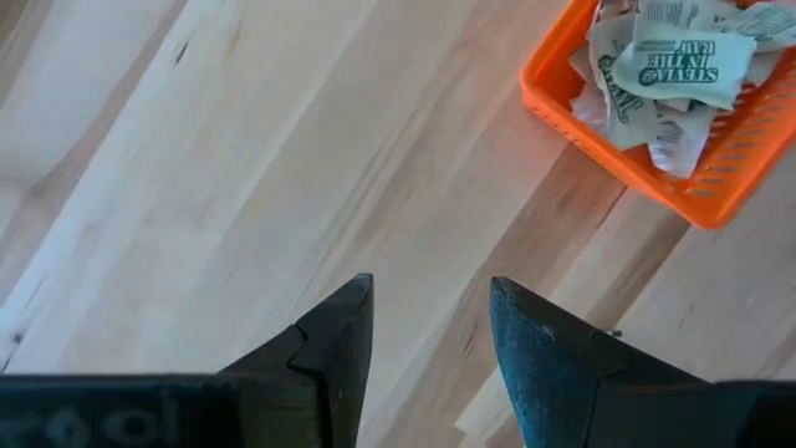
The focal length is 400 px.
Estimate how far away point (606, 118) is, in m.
0.212
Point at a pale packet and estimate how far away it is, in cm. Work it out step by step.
Pixel: (680, 62)
Edges: (622, 54), (745, 75)
Size in the image = sqrt((745 - 622)**2 + (75 - 54)**2) = 125 px
True size ~ 5.6 cm
Distance from the camera = focal length * true size / size in the image = 400 * 5.6 / 125 = 17.9 cm
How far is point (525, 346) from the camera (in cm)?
8.6
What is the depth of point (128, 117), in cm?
23.3
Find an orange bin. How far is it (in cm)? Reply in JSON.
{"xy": [753, 131], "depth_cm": 18.8}
